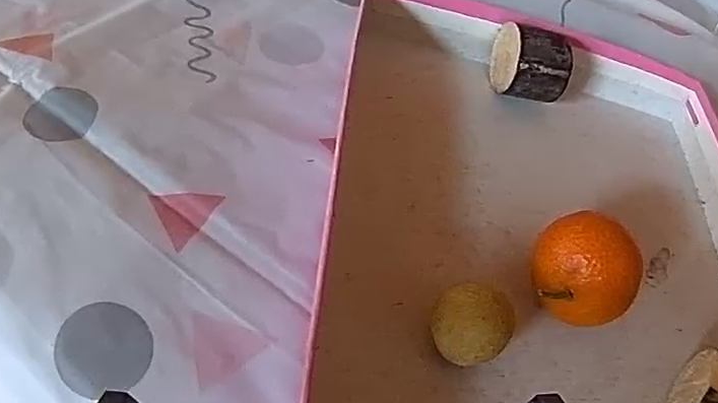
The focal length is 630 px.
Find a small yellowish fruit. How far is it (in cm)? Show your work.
Pixel: (470, 324)
Endpoints: (444, 360), (495, 291)
Span in pixels = sqrt((495 - 444)^2 + (360 - 291)^2) = 86 px
Physical span: about 2.5 cm
Depth = focal length * physical span / span in pixels = 630 * 2.5 / 86 = 18.3 cm
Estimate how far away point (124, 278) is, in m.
0.189
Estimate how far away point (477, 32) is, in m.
0.284
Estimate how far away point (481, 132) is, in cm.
25.9
